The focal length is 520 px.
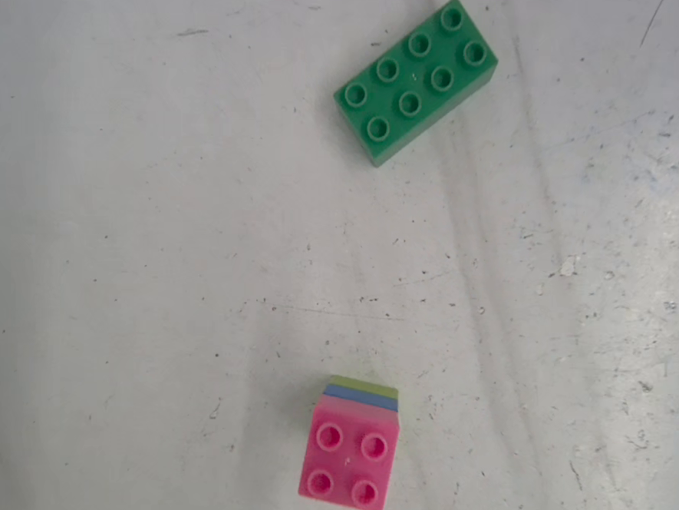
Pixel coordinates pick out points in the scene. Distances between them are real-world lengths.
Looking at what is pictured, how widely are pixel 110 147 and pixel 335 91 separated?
0.10 metres

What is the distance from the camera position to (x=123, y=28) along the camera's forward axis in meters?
0.24

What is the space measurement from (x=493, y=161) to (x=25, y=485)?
25.9 centimetres

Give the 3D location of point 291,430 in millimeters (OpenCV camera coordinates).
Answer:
(-21, 76, 233)

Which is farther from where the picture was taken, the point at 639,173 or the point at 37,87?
the point at 37,87

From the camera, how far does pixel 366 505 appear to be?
0.17 m

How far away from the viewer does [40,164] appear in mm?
243

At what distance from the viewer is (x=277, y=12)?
0.772 feet

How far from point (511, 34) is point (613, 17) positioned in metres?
0.04

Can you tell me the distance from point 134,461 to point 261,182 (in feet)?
0.45

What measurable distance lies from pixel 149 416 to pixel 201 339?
43 millimetres

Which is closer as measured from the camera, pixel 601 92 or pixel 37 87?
pixel 601 92

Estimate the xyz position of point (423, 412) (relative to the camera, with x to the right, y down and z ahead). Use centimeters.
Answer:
(3.8, 6.7, 22.7)

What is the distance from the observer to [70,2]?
0.24 m

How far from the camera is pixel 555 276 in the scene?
0.735 ft

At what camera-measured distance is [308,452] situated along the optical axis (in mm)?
174

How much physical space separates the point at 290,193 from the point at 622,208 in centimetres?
14.4

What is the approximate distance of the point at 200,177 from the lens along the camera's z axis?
23.7 cm

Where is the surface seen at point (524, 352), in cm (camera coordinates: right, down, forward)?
(8.3, 4.1, 22.4)

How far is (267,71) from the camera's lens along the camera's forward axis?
9.26 inches
